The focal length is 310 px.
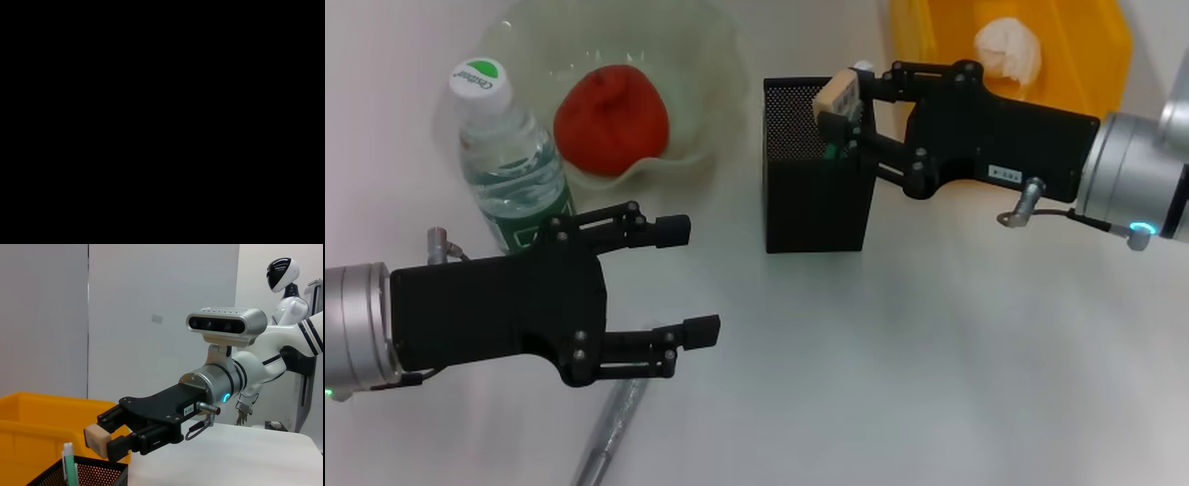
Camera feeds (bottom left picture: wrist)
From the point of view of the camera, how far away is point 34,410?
532 mm

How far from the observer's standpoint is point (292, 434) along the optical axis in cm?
74.1

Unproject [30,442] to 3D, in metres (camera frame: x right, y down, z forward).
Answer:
(-0.161, 0.096, 0.393)

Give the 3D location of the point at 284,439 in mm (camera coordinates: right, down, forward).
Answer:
(286, 165, 707)

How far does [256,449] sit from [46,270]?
0.579 metres

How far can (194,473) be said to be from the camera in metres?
0.530

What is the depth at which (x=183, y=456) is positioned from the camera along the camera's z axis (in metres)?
0.593

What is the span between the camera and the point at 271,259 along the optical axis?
7.330 ft

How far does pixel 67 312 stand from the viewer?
75.4cm

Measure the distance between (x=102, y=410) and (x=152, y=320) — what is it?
391mm

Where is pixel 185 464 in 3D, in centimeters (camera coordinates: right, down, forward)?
(5.1, 17.8, 56.2)

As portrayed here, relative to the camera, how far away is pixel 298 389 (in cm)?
201.1

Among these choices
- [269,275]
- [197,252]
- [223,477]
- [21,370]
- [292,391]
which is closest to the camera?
[223,477]

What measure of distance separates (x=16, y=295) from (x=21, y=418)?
8.95 inches

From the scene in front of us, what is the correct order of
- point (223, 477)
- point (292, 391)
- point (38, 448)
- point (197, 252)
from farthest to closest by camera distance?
point (292, 391)
point (197, 252)
point (223, 477)
point (38, 448)

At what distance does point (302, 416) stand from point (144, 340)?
59.74 inches

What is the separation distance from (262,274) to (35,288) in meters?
1.969

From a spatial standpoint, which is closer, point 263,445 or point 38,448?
point 38,448

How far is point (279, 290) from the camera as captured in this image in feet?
6.380

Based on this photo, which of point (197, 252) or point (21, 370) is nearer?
point (21, 370)

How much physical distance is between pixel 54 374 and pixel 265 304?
191.7 cm

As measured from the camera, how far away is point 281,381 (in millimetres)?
2411

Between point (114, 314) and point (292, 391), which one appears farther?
point (292, 391)
